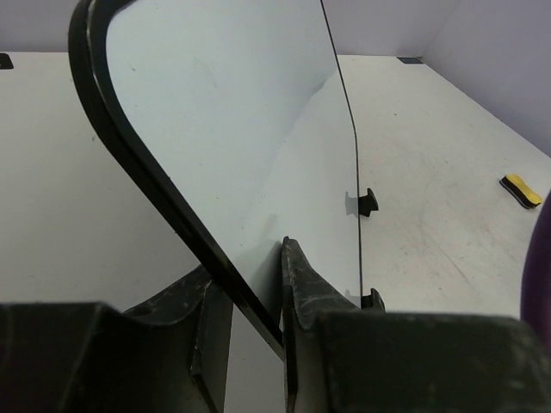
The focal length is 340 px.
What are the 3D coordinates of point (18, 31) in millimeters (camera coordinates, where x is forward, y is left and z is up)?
(422, 316, 225)

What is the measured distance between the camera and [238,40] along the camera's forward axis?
14.3 cm

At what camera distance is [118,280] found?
281mm

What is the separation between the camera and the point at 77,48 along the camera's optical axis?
0.217 ft

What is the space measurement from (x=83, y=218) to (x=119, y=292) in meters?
0.082

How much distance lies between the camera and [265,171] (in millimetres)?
142

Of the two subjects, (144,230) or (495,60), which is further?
(495,60)

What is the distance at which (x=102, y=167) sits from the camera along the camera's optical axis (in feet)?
1.147

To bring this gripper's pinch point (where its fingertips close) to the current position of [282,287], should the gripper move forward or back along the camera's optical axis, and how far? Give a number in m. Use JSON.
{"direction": "back", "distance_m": 0.059}

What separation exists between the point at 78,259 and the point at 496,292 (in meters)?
0.481

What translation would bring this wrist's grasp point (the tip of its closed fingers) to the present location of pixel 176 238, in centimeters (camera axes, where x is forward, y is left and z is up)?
(17.6, 8.4, -1.1)

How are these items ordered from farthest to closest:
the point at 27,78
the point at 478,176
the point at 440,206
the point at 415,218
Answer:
1. the point at 478,176
2. the point at 440,206
3. the point at 415,218
4. the point at 27,78

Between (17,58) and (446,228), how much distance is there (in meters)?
0.607

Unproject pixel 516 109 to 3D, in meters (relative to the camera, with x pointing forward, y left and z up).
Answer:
(0.871, -0.644, 0.261)

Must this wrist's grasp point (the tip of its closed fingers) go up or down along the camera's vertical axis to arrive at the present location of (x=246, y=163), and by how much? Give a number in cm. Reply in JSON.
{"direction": "up", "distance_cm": 3.4}

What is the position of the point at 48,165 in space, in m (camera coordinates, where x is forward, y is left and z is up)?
(0.329, 0.216, 0.043)

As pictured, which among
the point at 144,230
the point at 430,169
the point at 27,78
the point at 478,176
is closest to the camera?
the point at 144,230

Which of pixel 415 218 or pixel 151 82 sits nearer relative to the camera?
pixel 151 82

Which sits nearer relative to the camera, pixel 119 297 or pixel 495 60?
pixel 119 297

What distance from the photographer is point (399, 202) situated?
48.7cm

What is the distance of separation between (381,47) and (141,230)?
0.813 metres

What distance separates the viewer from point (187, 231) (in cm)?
8.7

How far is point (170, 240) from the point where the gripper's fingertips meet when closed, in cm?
19.5

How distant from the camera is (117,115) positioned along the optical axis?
7.0cm

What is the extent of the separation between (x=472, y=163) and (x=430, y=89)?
0.942 feet

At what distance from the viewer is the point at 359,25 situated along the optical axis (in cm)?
75.6

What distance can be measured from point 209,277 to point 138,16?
7.1cm
